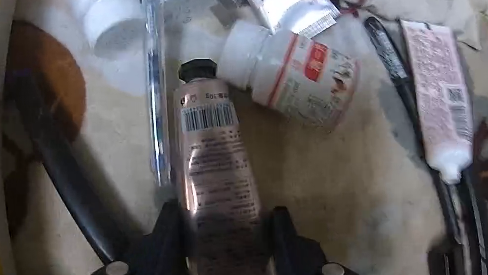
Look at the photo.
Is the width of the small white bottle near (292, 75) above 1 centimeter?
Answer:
yes
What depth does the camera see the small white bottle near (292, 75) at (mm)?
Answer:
111 millimeters
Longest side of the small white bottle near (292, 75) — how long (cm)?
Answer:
5.4 centimeters
